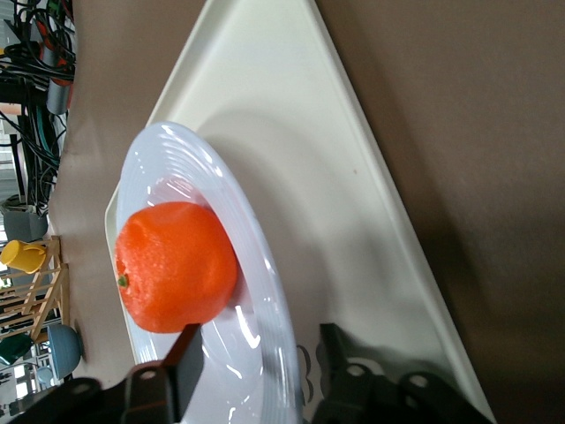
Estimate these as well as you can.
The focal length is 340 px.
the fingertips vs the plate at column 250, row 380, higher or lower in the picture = higher
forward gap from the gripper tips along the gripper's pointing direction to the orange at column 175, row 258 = 1.5 centimeters
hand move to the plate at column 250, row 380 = left 1.0 centimeters, down 4.7 centimeters, forward 3.9 centimeters
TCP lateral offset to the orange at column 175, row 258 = left 4.5 centimeters
